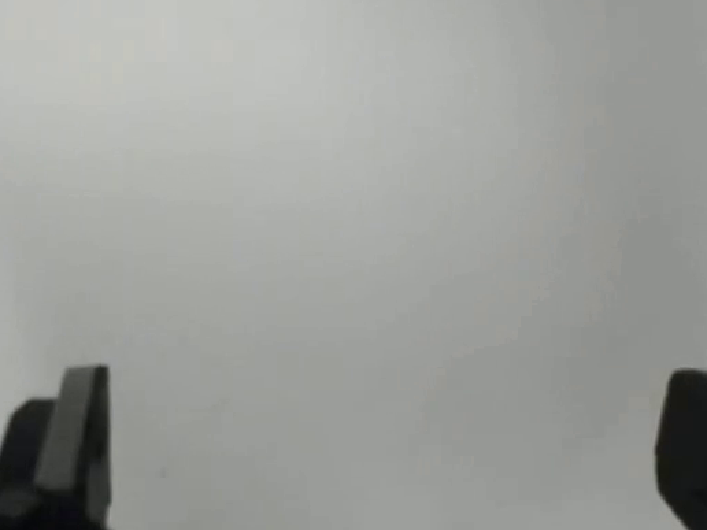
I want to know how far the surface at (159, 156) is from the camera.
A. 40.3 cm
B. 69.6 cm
A.
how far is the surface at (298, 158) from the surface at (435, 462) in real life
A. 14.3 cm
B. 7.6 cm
A.
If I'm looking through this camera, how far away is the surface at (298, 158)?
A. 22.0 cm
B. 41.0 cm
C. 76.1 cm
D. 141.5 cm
B.
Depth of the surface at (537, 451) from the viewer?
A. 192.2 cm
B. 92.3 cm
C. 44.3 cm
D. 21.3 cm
C.
